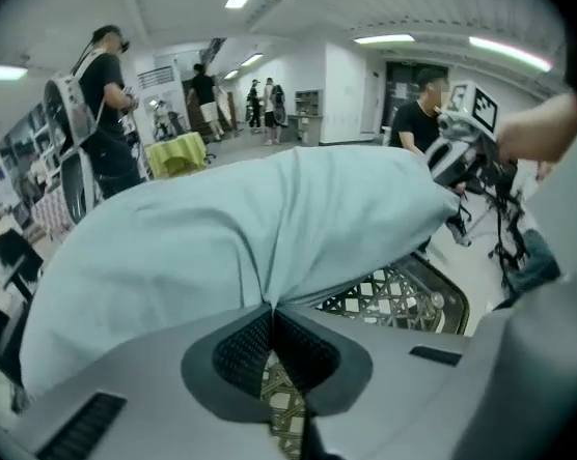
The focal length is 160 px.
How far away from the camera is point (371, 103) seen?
3465mm

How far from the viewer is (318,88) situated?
9.039 feet

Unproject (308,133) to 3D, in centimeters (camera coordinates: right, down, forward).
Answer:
(50.7, -226.4, 330.3)

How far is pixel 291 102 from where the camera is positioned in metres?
3.440

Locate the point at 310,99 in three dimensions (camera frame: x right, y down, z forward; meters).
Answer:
(0.585, -3.046, 3.027)

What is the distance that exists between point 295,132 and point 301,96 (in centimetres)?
92.7

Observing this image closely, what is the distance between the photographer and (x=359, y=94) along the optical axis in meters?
3.122

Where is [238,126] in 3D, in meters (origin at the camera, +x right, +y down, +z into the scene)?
(-1.719, -3.672, 4.726)

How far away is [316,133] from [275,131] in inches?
40.02

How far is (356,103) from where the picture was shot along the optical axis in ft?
10.594

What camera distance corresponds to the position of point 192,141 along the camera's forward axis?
142.8 cm

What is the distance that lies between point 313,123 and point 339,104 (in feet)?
2.757

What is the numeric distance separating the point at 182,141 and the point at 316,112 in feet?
10.139

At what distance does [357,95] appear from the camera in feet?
10.195

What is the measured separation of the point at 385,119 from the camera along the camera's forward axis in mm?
3934

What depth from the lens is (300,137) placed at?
371.8 centimetres

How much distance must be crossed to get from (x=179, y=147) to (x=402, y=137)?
80.46 inches
